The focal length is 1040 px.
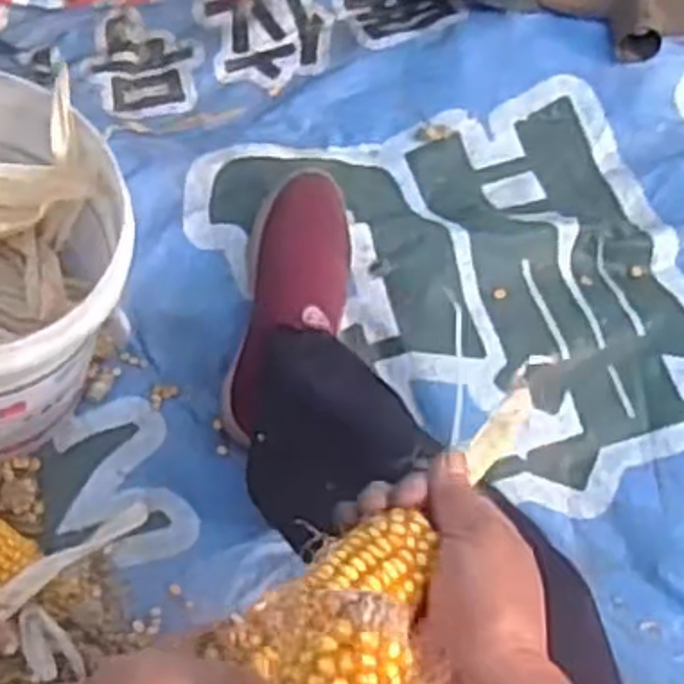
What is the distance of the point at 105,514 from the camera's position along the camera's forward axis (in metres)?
0.905

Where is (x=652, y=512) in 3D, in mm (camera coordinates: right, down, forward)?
(291, 165, 1038)

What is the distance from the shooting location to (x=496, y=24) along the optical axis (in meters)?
1.174

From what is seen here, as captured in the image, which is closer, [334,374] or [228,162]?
[334,374]

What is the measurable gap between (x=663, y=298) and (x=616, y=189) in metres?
0.130

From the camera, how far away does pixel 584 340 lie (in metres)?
1.061

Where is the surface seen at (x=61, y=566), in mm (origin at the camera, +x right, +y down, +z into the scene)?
(-240, 193, 854)

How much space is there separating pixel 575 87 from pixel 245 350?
1.569 feet

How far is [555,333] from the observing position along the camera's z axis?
1052mm

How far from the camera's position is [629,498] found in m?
1.040

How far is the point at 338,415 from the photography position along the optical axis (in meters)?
0.809

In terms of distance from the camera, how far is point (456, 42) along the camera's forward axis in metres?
1.171

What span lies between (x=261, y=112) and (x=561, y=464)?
485 millimetres

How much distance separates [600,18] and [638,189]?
205 millimetres

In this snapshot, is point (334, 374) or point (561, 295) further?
point (561, 295)

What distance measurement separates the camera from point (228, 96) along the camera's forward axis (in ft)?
3.775

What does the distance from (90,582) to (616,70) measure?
2.514 ft

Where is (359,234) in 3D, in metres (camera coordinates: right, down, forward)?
(0.014, -0.103, 1.029)

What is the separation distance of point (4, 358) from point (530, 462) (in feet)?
1.785

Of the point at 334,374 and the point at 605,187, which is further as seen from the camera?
the point at 605,187

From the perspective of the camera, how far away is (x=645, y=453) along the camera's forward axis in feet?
3.434
